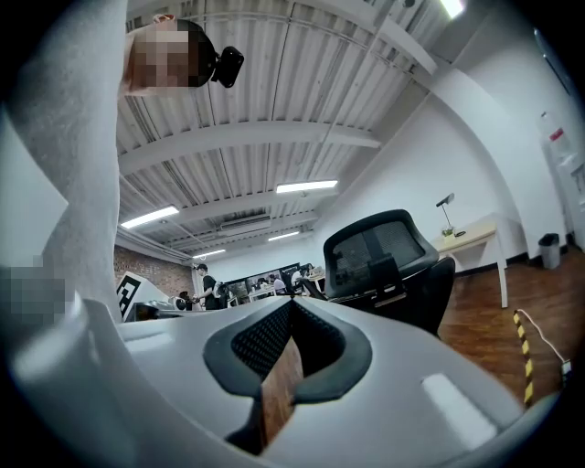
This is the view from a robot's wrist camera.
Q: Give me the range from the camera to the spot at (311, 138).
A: I'd say 1.736 meters.
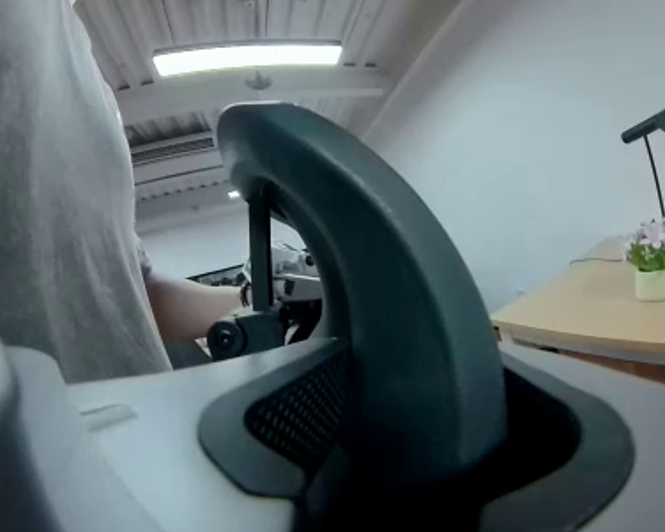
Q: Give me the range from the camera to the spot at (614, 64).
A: I'd say 0.540 meters.
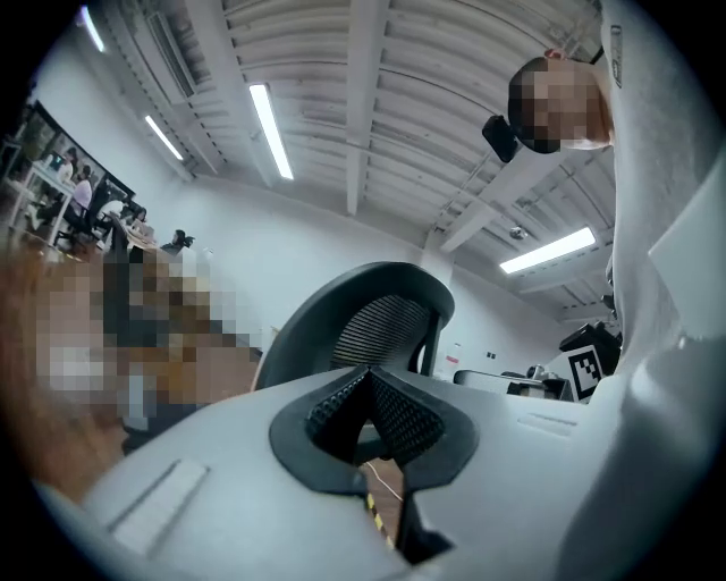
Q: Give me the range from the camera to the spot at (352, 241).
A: I'd say 2.711 meters.
